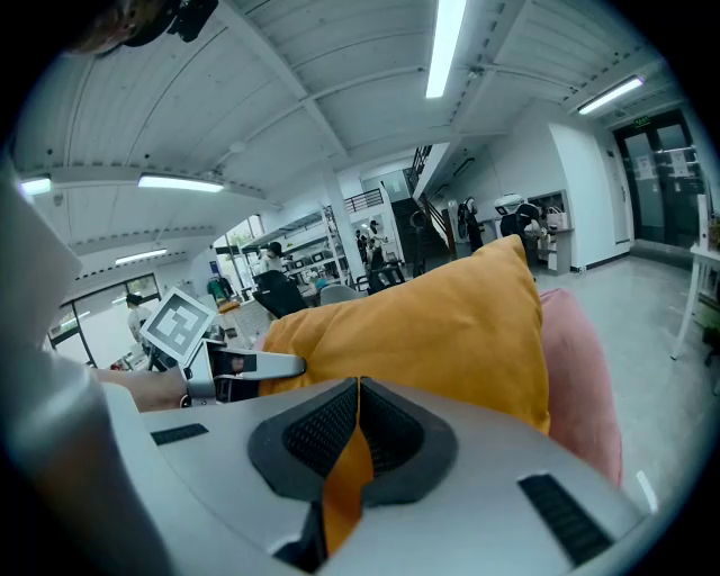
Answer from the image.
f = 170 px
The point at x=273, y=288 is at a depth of 1.369 m.
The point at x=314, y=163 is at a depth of 2.680 m.
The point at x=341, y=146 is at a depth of 2.131 m.
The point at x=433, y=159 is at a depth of 3.365 m.
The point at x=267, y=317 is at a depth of 3.197 m.
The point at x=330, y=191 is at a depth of 2.841 m.
